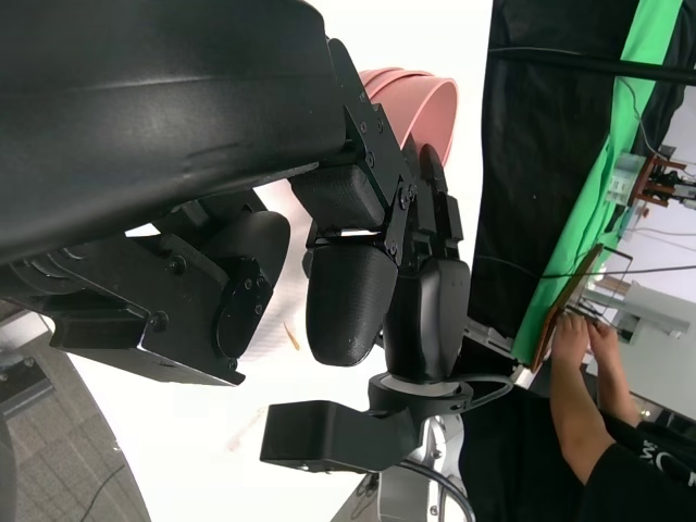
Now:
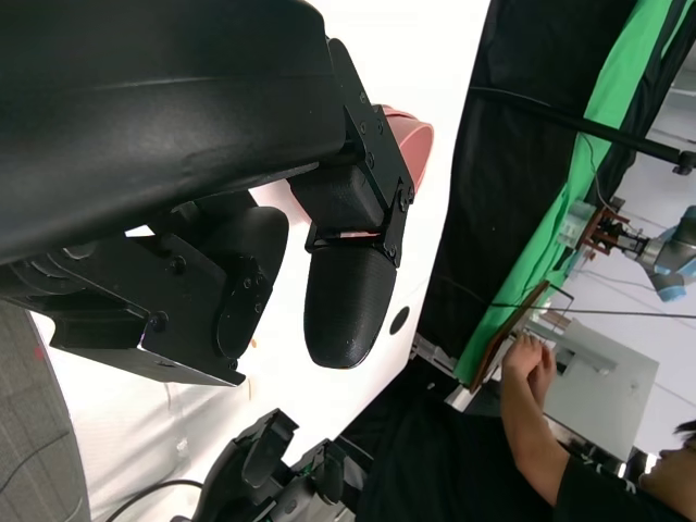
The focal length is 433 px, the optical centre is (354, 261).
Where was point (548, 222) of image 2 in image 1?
[594, 180]
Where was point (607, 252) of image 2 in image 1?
[664, 204]
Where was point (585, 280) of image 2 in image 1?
[641, 238]
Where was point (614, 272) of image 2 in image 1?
[674, 225]
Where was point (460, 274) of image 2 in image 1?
[505, 249]
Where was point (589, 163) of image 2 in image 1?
[632, 110]
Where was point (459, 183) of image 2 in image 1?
[491, 154]
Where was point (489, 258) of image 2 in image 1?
[534, 228]
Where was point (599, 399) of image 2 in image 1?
[675, 363]
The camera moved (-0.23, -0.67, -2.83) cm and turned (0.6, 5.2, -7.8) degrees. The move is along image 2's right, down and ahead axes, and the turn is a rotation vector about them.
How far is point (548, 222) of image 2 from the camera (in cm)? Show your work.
In image 1: (594, 180)
Lens distortion: small
Corrected for the turn = (594, 180) rotated by (-0.6, -5.2, 7.8) degrees = (553, 217)
Parallax in x = 553 - 548 = 5 px, too small to triangulate
Depth by eye: about 92.6 cm
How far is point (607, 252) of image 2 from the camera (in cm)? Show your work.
In image 1: (664, 204)
Lens distortion: small
Corrected for the turn = (664, 204) rotated by (-0.6, -5.2, 7.8) degrees = (612, 249)
Parallax in x = 612 - 607 = 5 px, too small to triangulate
Depth by eye: about 108.2 cm
